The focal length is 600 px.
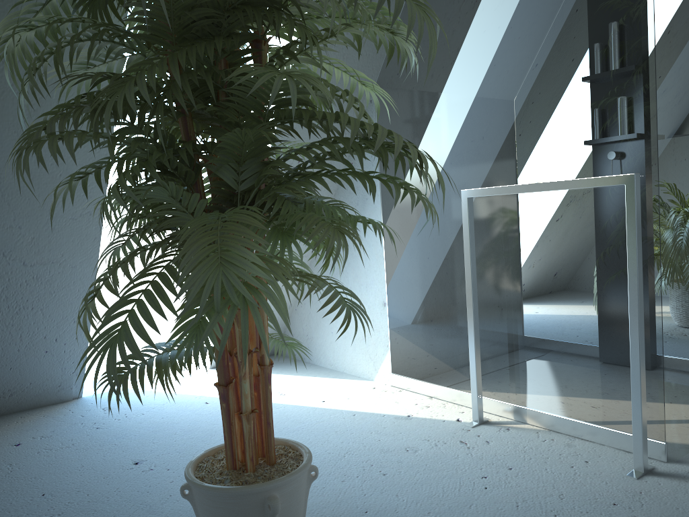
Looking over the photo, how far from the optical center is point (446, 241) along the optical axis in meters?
2.40

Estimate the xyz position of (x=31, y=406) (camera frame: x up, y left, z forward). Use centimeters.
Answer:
(-68, 144, 274)

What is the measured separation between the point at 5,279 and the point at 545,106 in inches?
81.2

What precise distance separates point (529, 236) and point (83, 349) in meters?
1.99

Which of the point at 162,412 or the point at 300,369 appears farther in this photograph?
the point at 300,369

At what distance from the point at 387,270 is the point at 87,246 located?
4.16ft

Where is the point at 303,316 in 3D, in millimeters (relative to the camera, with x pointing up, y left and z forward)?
(-321, 225, 3291)

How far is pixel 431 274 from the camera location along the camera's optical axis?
2485mm

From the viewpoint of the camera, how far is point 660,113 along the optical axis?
8.74 feet

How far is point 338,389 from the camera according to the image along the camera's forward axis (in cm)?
275

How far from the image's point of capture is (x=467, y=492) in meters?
1.68

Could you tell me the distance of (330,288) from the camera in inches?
58.3

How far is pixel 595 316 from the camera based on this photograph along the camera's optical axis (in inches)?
75.6

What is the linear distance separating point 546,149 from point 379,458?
1.17m

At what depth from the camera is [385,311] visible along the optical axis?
2.74m

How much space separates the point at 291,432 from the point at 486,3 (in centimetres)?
172

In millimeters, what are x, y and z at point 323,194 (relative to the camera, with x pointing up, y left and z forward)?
(311, 104, 2921)

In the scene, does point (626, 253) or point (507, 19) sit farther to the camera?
point (507, 19)

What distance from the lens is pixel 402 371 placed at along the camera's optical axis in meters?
2.69

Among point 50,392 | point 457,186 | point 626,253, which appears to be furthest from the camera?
point 50,392

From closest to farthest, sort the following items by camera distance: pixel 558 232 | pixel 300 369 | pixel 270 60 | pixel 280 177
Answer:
pixel 280 177 < pixel 270 60 < pixel 558 232 < pixel 300 369

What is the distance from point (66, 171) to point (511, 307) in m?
1.68

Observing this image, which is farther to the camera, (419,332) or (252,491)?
(419,332)
